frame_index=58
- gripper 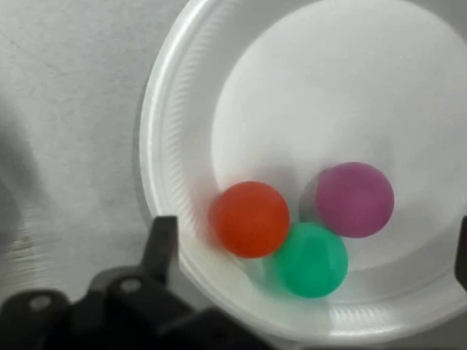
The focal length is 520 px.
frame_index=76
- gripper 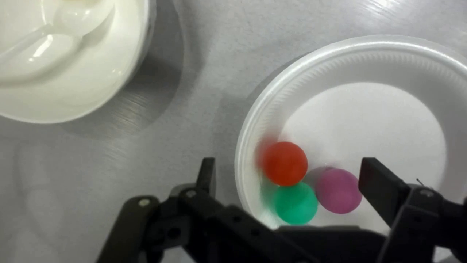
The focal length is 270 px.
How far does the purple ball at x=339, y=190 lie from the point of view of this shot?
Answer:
0.23 meters
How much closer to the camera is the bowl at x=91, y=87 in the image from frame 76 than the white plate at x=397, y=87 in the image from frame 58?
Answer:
0.04 meters
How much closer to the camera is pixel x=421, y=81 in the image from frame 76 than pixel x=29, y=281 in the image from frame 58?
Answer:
0.07 meters
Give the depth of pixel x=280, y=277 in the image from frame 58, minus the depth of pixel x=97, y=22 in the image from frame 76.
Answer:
0.04 meters
